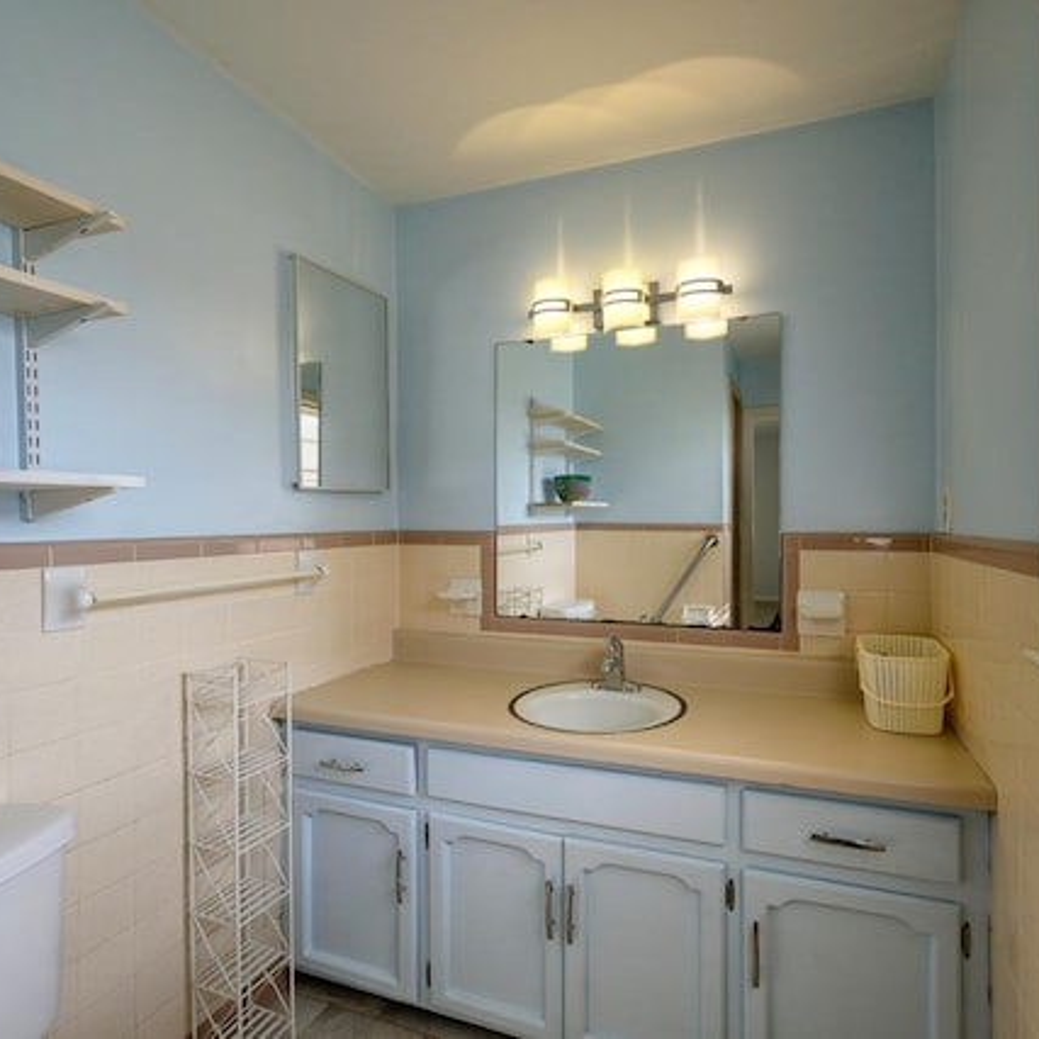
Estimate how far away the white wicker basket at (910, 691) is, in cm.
147.7
